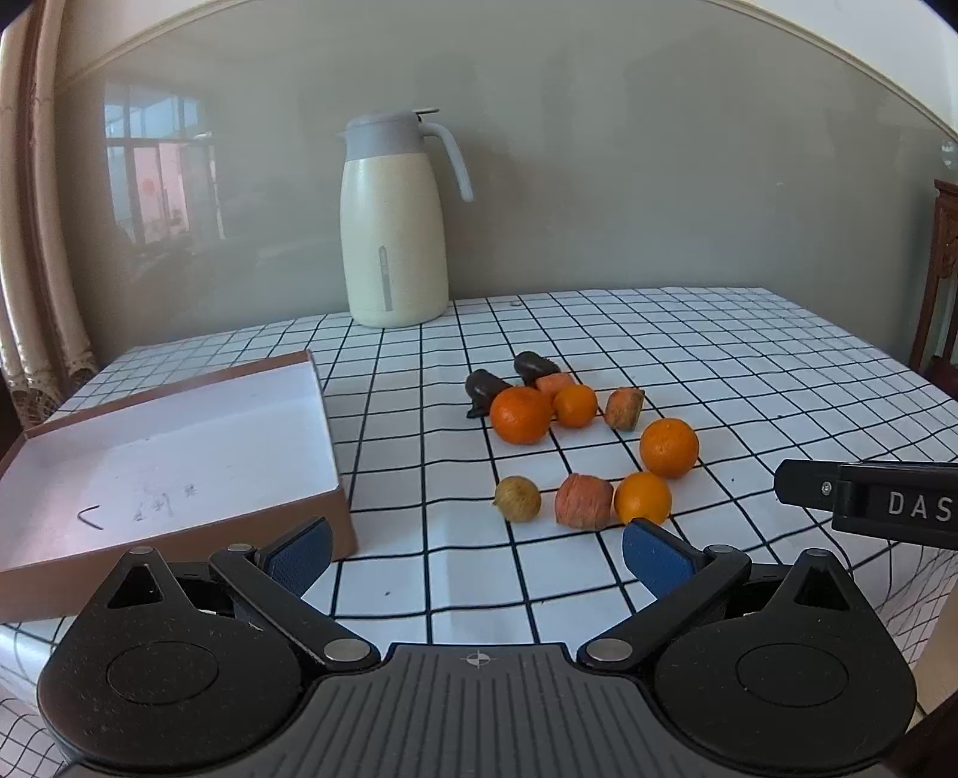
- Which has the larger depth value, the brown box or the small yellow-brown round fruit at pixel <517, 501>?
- the brown box
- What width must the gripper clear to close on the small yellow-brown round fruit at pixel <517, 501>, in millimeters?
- 26 mm
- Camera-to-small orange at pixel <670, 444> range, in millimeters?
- 258 mm
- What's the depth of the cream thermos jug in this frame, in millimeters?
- 479 mm
